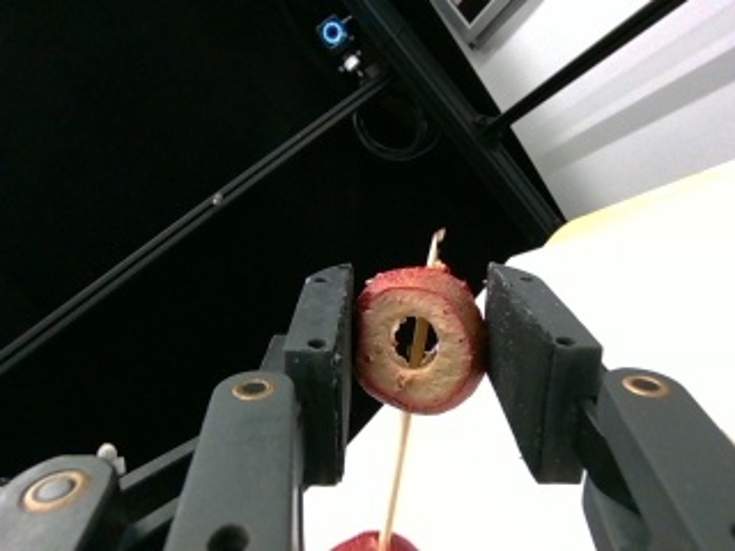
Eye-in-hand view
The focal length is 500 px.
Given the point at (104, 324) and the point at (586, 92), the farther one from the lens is the point at (586, 92).
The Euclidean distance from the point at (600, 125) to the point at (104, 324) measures 148 cm.
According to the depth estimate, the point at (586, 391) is 7 cm from the camera.
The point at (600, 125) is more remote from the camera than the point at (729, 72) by 29 cm.
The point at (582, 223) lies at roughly 55 cm from the camera.
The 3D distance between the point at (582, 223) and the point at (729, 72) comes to 104 cm.
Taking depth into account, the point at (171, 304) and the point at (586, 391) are 125 cm apart.
